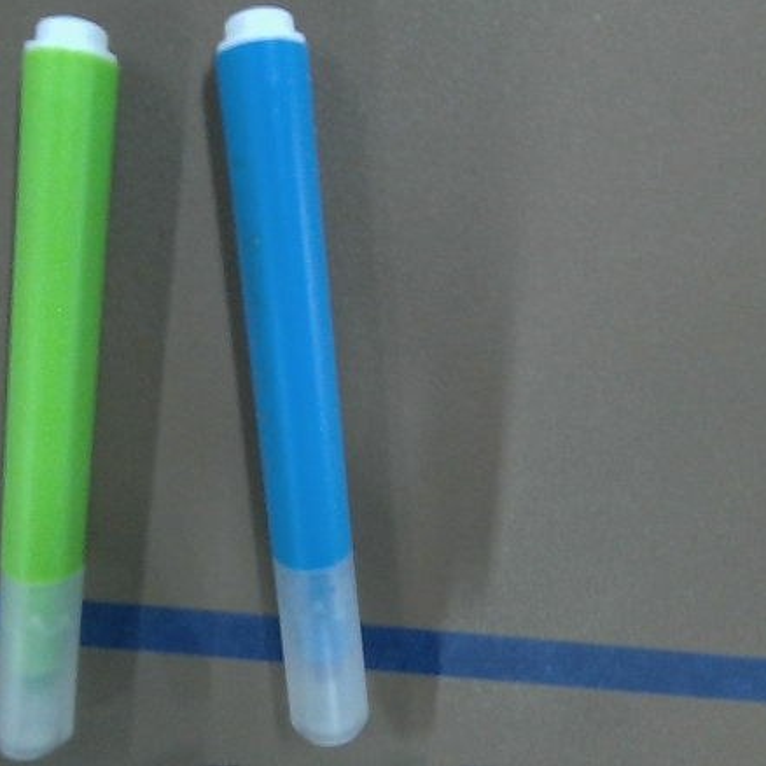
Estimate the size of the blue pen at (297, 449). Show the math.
Physical size ≈ 13.3 cm
Opposite edges: (257, 7), (324, 744)
Size in pixels = sqrt((324 - 257)^2 + (744 - 7)^2) = 740 px
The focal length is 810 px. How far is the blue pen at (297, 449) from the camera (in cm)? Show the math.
Distance from the camera = focal length * physical size / size in pixels = 810 * 13.3 / 740 = 14.6 cm
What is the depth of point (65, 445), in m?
0.142
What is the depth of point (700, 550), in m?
0.164
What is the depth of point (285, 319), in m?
0.140
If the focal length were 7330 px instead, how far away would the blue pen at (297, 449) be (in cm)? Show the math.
Distance from the camera = focal length * physical size / size in pixels = 7330 * 13.3 / 740 = 131.7 cm
